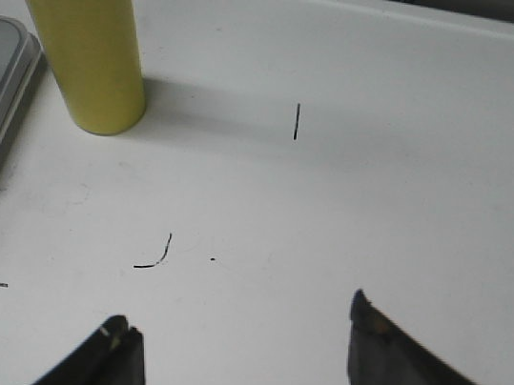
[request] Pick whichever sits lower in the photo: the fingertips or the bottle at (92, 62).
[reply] The fingertips are lower in the photo.
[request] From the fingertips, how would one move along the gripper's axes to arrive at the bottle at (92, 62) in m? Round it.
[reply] To bring the fingertips to the bottle at (92, 62), the gripper must move 0.10 meters to the left, 0.06 meters up and 0.22 meters forward.
